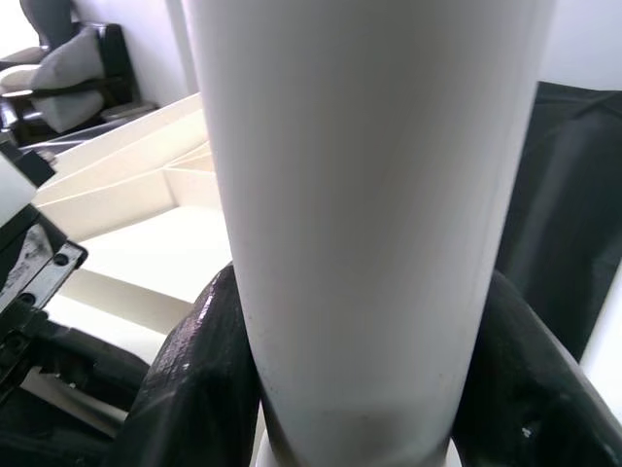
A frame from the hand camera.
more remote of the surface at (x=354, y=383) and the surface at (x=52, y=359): surface at (x=52, y=359)
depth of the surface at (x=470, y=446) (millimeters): 63
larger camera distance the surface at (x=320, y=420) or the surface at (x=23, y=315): surface at (x=23, y=315)
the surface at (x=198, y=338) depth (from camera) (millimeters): 60
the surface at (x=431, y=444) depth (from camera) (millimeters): 62
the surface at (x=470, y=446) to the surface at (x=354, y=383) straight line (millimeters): 25
